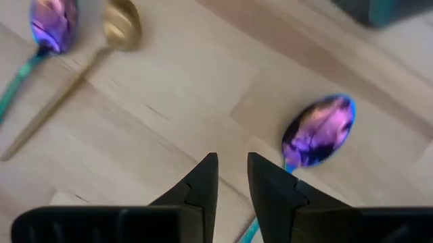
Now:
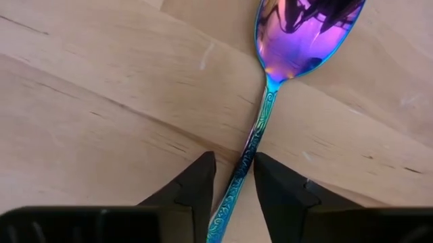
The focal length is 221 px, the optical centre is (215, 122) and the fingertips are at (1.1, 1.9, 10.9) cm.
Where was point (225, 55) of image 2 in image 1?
[261, 147]
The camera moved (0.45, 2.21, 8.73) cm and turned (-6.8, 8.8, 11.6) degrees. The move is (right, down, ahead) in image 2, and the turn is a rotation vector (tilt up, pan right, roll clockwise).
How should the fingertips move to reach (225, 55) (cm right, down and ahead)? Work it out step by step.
Same point in image 1: (261, 147)
Lens distortion: small
Corrected for the turn = (261, 147) rotated by (6.8, -8.8, -11.6) degrees = (228, 114)
Disparity in y = 114 - 55 = 59 px
Pixels from centre = 114 - 122 = -8 px
Depth = (focal length × move down - pixels from centre × move ahead) / disparity = (221 × 2.21 - (-8) × 8.73) / 59 = (488.41 - (-69.84)) / 59 = 558.25 / 59 = 9.5 cm
Right of the camera = (x - centre x) × depth / focal length = (225 - 215) × 9.5 / 221 = 0.4 cm
Down from the camera = (y - centre y) × depth / focal length = (55 - 122) × 9.5 / 221 = -2.9 cm
Offset = (right, down, depth) - fingertips = (0.4, -2.9, 9.5) - (1.1, 1.9, 10.9) = (-0.7, -4.8, -1.4) cm
Between the fingers? no
